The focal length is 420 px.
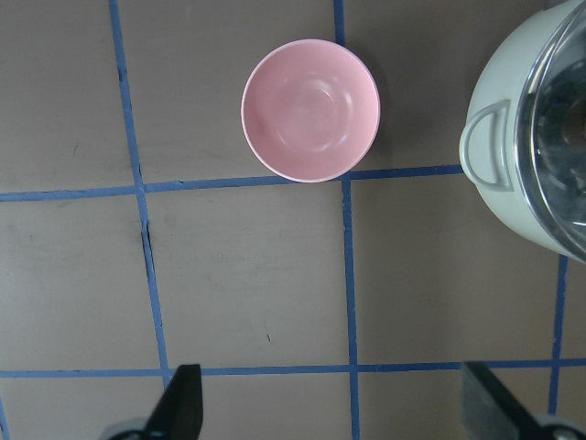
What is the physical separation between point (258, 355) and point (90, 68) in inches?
15.19

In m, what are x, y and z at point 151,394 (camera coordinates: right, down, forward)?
(-0.189, 0.228, 0.549)

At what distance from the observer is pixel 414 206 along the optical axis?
18.65 inches

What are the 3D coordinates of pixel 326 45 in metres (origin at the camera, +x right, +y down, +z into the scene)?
(0.027, -0.161, 0.392)

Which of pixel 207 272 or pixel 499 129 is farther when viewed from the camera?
pixel 207 272

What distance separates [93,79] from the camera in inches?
18.50

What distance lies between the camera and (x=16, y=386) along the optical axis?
1.844ft

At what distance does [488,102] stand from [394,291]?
0.230 metres

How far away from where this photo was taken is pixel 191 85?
464 millimetres

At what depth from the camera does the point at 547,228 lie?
342 millimetres

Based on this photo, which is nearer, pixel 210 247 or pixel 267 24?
pixel 267 24

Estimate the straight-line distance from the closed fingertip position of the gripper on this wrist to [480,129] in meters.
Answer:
0.291

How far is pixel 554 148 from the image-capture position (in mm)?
407

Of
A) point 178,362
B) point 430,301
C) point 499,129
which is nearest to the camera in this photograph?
point 499,129

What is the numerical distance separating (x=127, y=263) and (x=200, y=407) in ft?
1.328

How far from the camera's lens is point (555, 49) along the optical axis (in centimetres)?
31.4

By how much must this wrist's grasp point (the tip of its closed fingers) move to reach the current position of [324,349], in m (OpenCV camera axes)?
(0.022, 0.101, 0.358)

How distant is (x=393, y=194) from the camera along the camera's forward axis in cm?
47.3

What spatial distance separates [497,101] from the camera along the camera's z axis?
14.07 inches

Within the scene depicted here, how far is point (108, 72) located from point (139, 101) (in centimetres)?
4.5

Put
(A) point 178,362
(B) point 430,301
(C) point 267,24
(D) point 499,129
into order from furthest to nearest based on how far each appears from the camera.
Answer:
(A) point 178,362 > (B) point 430,301 > (C) point 267,24 > (D) point 499,129

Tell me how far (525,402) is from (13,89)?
707 mm

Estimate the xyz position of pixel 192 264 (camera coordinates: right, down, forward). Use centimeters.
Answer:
(-12.5, 5.4, 50.7)

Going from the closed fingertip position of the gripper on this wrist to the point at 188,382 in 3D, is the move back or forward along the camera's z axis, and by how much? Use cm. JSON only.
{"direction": "back", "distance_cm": 2.9}

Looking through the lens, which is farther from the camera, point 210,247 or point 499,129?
point 210,247

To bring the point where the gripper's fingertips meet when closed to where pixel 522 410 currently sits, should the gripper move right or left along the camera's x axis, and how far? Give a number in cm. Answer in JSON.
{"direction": "right", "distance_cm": 4.9}

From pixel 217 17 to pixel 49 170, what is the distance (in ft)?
0.859
